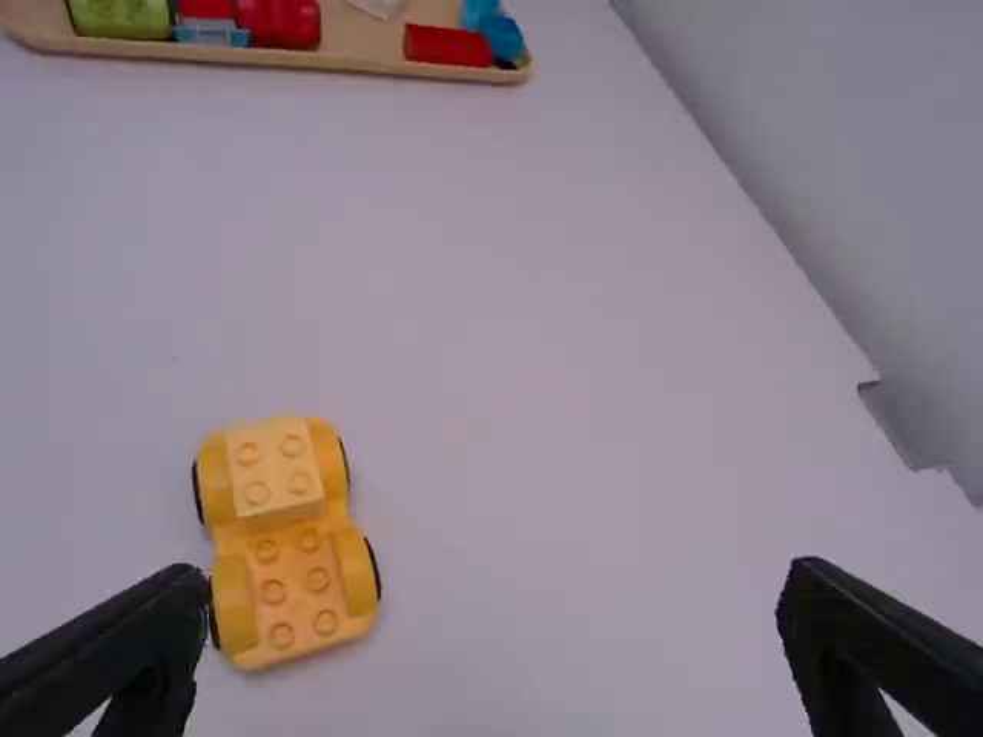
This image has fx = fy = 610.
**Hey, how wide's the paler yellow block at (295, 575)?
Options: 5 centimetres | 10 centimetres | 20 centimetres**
5 centimetres

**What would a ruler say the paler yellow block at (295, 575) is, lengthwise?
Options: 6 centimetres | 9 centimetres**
9 centimetres

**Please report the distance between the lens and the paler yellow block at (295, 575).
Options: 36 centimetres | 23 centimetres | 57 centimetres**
23 centimetres

